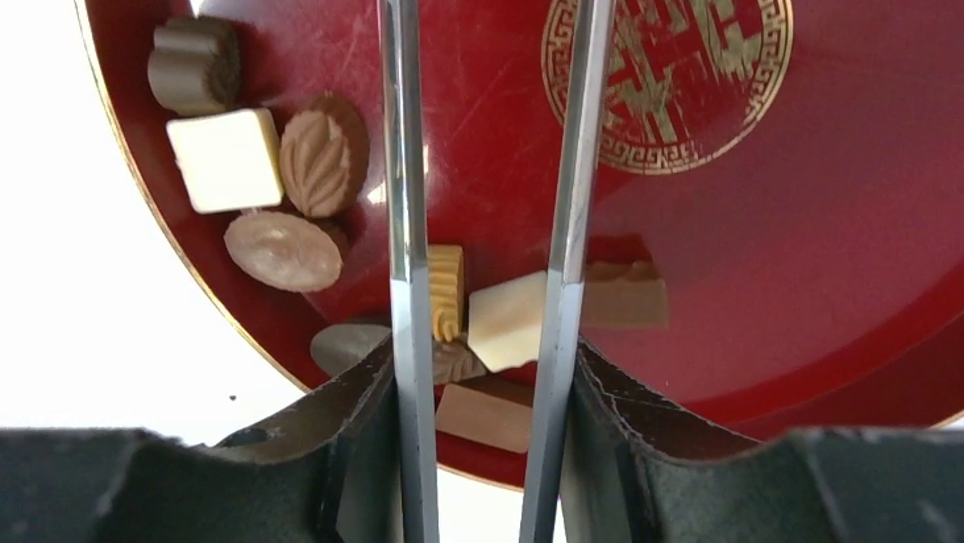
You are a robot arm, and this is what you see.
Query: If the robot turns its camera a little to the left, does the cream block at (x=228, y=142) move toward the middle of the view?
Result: yes
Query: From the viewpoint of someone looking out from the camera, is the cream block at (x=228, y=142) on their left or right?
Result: left
